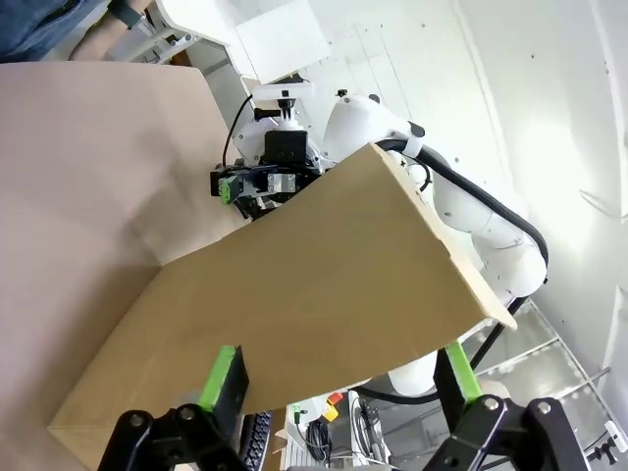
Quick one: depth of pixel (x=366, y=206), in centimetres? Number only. 21.1
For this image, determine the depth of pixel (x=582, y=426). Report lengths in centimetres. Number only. 203.1
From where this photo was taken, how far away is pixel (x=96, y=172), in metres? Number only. 0.313
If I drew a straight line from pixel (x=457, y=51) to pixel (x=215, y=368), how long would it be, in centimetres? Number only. 343.3
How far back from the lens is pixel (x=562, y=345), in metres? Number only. 2.705
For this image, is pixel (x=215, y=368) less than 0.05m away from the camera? No
